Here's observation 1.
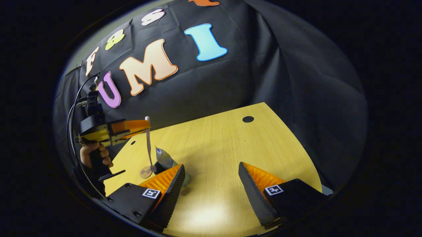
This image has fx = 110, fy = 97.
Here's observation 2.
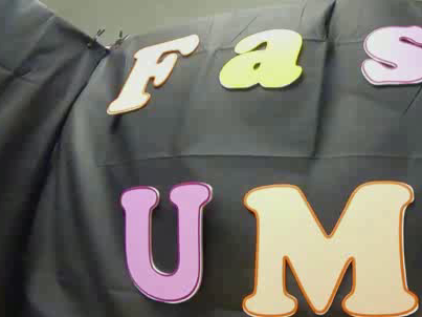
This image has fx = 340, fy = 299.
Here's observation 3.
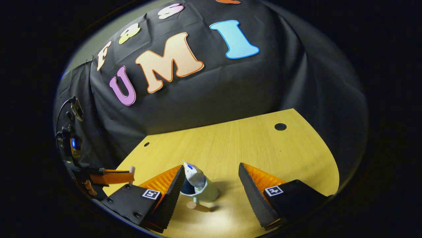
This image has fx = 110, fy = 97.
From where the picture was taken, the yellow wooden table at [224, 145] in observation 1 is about 0.39m away.
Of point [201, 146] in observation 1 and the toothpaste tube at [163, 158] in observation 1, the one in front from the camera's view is the toothpaste tube at [163, 158] in observation 1.
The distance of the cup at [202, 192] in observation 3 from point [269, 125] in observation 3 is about 0.40m.
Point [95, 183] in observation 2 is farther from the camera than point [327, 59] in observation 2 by 0.19m.
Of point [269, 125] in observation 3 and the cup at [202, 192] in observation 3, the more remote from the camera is point [269, 125] in observation 3.
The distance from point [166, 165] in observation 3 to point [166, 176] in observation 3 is 0.37m.
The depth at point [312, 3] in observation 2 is 0.95m.
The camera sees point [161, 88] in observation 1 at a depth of 0.57m.
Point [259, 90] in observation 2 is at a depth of 0.88m.
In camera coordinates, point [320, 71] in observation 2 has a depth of 0.83m.
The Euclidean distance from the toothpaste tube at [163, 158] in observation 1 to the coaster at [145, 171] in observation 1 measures 0.27m.
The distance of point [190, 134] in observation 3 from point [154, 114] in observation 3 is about 0.30m.
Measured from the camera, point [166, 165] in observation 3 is 0.41m away.
